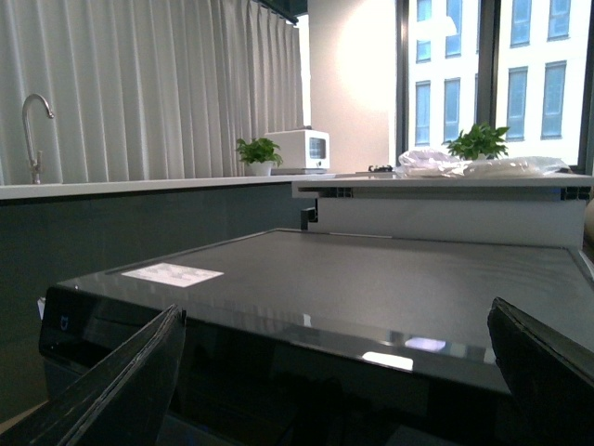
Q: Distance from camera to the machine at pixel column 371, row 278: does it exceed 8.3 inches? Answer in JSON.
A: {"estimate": true}
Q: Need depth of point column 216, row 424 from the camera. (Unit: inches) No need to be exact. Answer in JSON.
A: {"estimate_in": 12}
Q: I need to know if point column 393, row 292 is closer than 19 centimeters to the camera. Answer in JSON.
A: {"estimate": false}
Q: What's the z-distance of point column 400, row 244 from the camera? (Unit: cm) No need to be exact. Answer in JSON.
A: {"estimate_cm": 69}
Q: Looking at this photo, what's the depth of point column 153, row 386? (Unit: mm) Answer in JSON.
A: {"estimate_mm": 82}
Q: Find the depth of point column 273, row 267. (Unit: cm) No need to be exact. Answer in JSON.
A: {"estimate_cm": 54}
